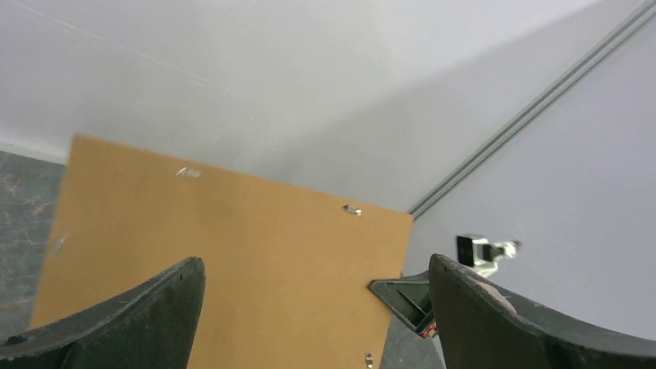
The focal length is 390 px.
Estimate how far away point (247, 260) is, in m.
0.45
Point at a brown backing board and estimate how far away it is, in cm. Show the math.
Pixel: (293, 318)
Edges: (45, 259), (384, 339)
Span in the image = √((384 - 45)² + (339 - 259)²) = 348 px
Real span ≈ 39.5 cm
Depth = focal length × real span / span in the image = 390 × 39.5 / 348 = 44.3 cm
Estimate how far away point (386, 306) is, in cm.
49.2
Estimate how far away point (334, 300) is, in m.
0.48
